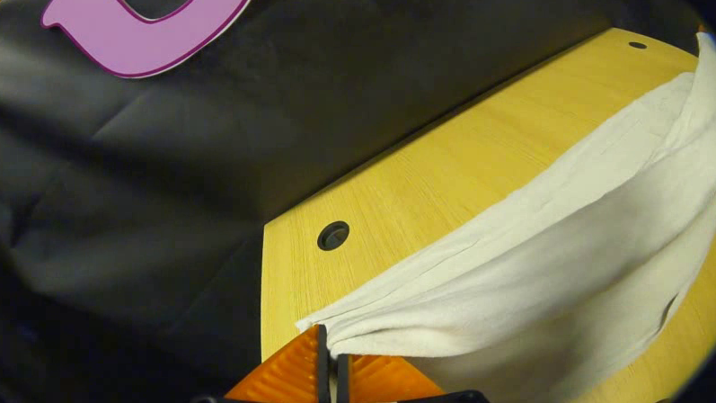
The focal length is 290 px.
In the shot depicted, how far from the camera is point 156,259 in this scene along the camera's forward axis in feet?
1.459

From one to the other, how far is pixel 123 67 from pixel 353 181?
453mm

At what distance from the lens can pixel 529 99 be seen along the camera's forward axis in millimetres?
456

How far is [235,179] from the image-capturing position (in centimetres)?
46.6

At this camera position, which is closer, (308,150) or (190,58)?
(190,58)

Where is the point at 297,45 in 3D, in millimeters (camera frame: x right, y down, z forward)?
(-82, -259, 356)

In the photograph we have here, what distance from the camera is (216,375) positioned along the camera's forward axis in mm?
541

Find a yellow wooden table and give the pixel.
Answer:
[441,162]

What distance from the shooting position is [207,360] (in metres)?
0.537

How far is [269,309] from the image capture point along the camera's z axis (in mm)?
399

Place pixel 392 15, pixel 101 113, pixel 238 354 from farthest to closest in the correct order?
pixel 238 354 → pixel 392 15 → pixel 101 113

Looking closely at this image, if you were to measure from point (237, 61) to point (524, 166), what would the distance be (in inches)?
17.26

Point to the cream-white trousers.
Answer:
(567, 252)

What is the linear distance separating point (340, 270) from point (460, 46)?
48.8 cm

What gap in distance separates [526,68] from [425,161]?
38.5cm

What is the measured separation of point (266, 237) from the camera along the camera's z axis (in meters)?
0.538

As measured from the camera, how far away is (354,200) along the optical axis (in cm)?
49.7

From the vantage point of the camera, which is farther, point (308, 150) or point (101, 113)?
point (308, 150)

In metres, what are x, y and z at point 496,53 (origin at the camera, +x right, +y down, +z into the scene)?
(0.287, -0.338, 0.463)
